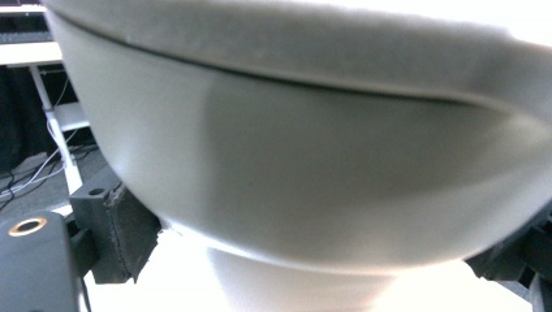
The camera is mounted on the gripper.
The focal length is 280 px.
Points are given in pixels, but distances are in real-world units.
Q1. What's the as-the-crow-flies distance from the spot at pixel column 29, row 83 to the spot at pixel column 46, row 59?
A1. 1.7 feet

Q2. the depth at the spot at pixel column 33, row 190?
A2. 4.7 feet

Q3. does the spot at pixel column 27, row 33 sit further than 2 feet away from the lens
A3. yes

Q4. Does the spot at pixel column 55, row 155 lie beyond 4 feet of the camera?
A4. yes

